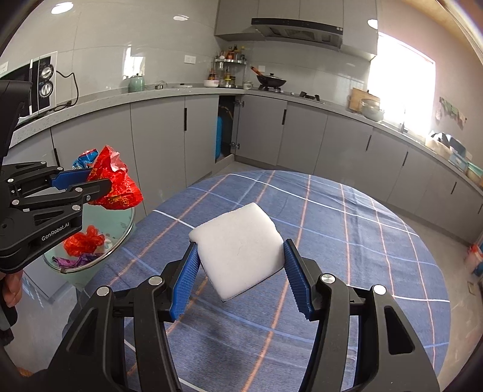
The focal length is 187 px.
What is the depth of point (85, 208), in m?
0.322
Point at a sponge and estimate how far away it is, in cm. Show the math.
Location: (239, 248)
Edge pixels: (203, 268), (276, 229)
Size in pixels = sqrt((276 - 203)^2 + (268 - 229)^2) = 83 px
Real size: about 5.4 cm
Depth = focal length * real size / size in pixels = 187 * 5.4 / 83 = 12.2 cm
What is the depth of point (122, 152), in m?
0.723
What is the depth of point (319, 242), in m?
0.275
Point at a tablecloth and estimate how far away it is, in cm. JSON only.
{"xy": [347, 229], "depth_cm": 30.4}
